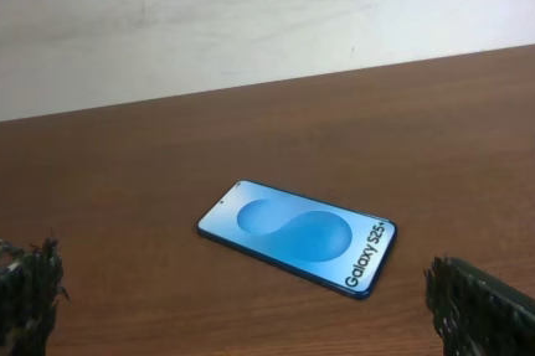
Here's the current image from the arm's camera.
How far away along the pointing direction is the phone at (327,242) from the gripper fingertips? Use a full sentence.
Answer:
Projected onto the approach axis, the distance from the fingertips to the phone at (327,242) comes to 0.177 metres.
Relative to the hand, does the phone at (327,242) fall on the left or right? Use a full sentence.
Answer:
With the gripper as reference, the phone at (327,242) sits to the right.
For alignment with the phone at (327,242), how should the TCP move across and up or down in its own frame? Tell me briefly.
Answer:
Move 0.060 metres right and 0.145 metres down.
